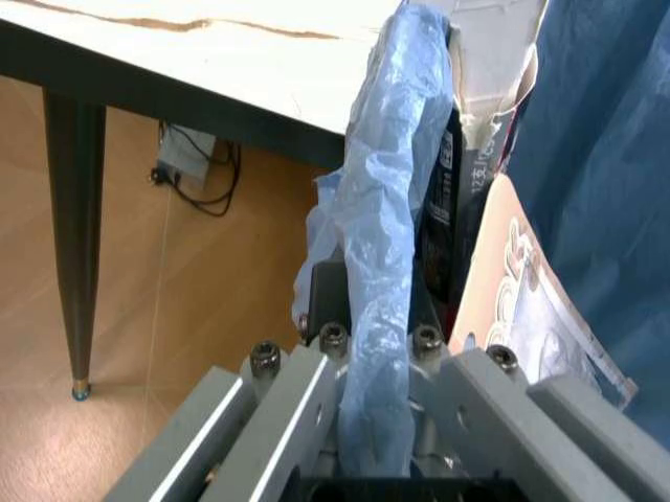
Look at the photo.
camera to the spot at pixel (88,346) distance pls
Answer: 23.3 inches.
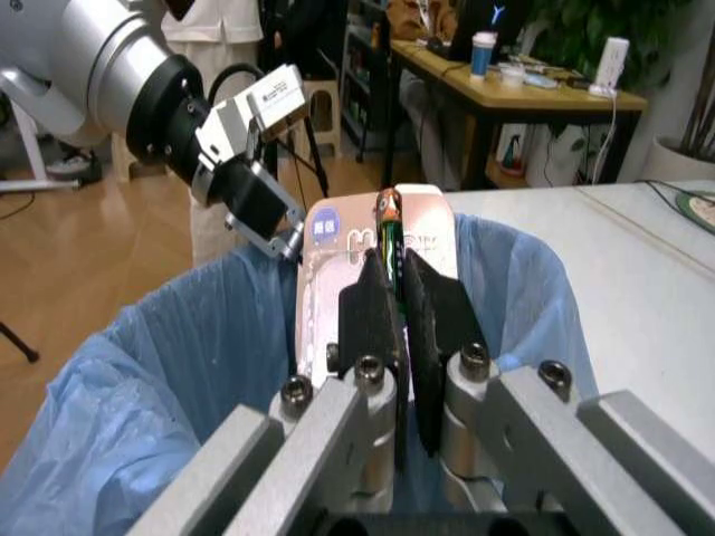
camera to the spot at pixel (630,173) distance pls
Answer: 98.8 inches.
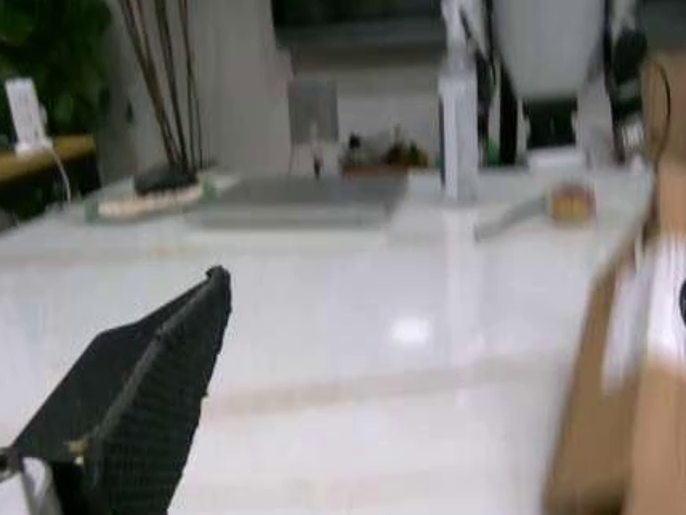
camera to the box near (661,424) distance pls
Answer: 9.5 inches.
